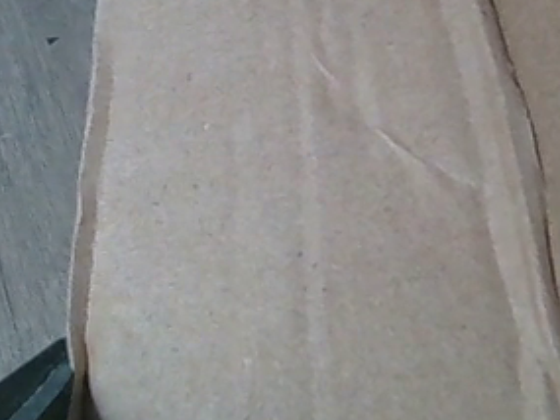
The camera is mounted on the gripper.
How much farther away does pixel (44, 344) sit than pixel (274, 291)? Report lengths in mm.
118
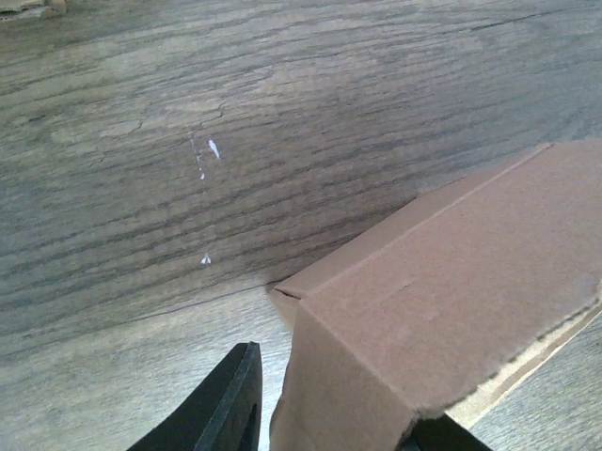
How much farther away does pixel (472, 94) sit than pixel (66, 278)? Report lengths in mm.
49
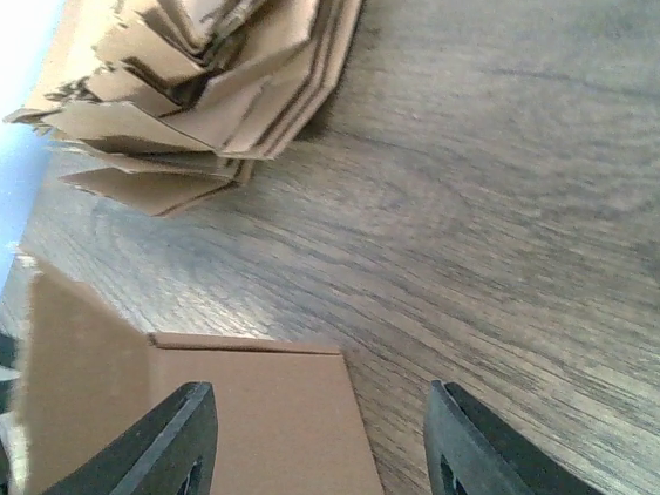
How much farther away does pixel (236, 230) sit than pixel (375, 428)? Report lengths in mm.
97
